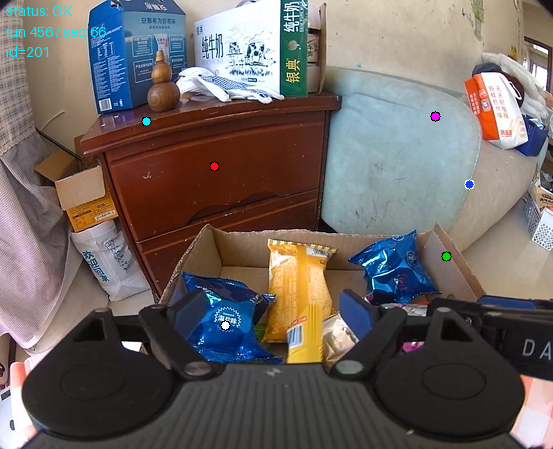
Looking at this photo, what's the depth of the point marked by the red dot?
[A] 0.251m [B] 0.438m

B

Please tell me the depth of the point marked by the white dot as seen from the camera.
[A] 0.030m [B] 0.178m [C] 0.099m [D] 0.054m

B

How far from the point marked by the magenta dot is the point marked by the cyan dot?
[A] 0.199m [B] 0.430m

B

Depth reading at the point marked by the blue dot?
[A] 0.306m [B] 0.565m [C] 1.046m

A

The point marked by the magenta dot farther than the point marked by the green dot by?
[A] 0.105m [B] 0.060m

B

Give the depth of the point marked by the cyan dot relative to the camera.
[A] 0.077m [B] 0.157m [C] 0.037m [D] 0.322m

D

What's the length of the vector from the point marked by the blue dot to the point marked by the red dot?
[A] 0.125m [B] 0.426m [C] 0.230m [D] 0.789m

B

